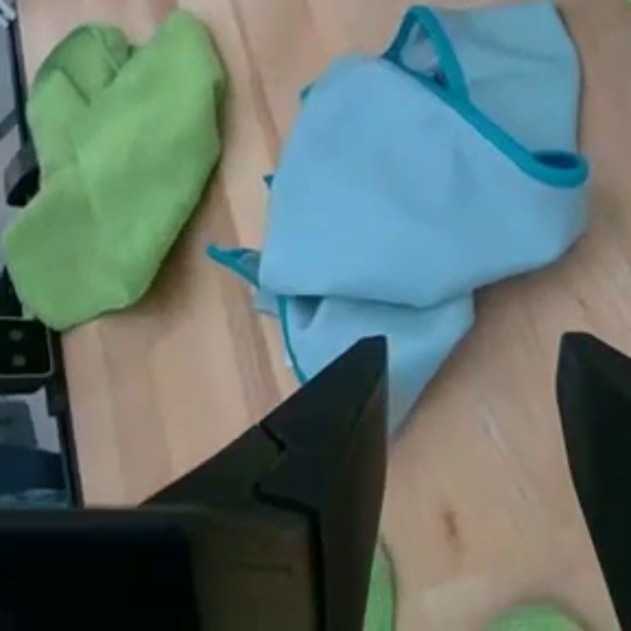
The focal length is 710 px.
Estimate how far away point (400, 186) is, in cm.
28.5
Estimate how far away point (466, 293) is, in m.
0.28
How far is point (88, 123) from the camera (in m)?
0.45
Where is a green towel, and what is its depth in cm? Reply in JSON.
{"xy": [118, 162], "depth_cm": 41.6}
